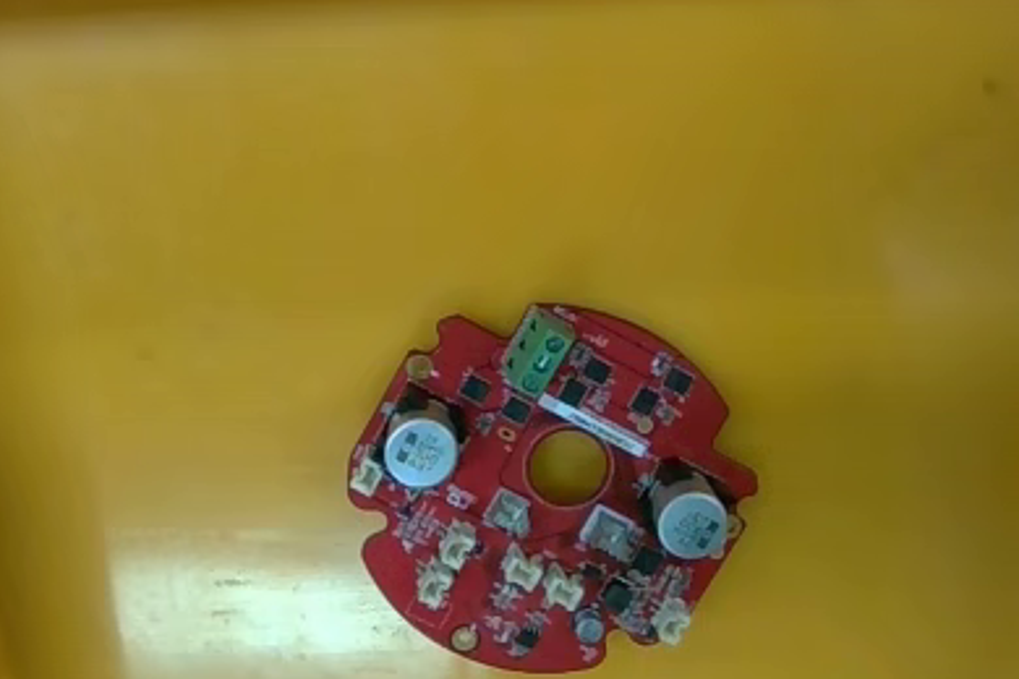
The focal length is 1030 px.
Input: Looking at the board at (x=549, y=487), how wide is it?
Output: 3.5 inches
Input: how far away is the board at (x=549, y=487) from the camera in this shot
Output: The camera is 9.6 inches from the board at (x=549, y=487).
